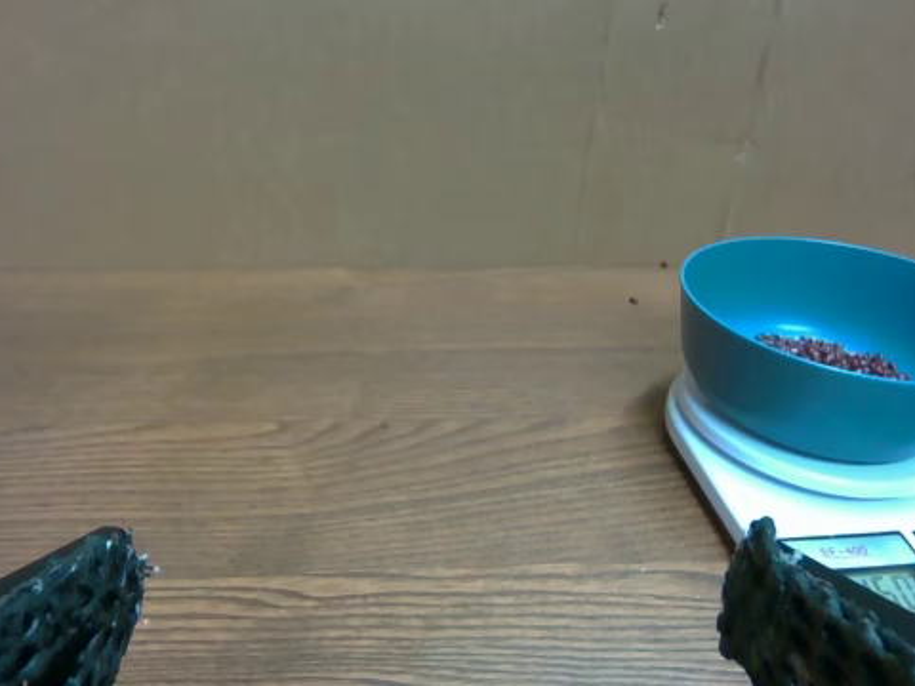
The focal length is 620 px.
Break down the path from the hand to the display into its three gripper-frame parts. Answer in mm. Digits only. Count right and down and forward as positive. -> 202, 142, 128
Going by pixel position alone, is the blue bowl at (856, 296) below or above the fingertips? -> above
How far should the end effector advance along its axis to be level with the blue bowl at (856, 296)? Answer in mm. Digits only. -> 293
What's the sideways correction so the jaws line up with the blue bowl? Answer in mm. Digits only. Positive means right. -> 263
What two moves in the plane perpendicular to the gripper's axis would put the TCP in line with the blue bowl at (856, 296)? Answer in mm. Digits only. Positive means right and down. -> 263, 71
